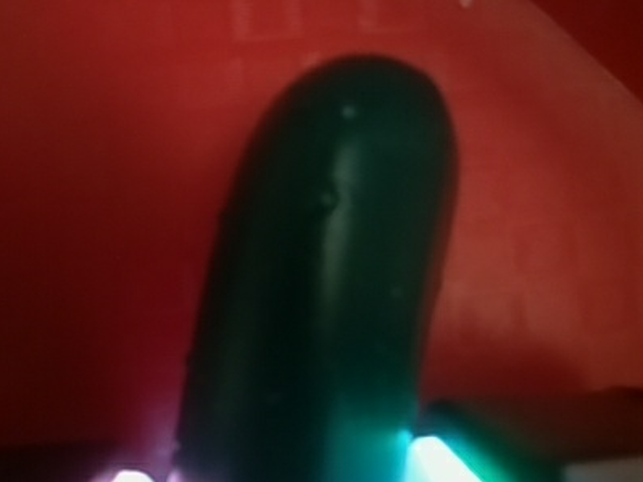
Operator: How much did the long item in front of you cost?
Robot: I can't tell its price from the picture.
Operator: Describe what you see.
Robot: A dark green, elongated object that looks like a cucumber or pickle lies on a red surface, with bright glints of light near the bottom of the view.
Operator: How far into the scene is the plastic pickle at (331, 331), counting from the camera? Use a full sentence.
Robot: Seen from the camera, the plastic pickle at (331, 331) lies at a depth of 5.4 cm.
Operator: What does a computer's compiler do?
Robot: It translates source code written by a programmer into a form such as machine code that a computer can run.
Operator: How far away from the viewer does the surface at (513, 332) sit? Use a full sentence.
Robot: The depth at the surface at (513, 332) is 6.7 cm.
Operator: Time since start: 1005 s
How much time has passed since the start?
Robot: 1005 seconds
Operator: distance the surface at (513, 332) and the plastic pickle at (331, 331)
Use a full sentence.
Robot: The 3D distance between the surface at (513, 332) and the plastic pickle at (331, 331) comes to 2.6 cm.
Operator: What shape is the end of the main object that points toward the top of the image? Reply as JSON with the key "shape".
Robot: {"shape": "rounded"}
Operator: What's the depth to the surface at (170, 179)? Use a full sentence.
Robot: As far as I can tell, the surface at (170, 179) is 6.2 cm from the camera.
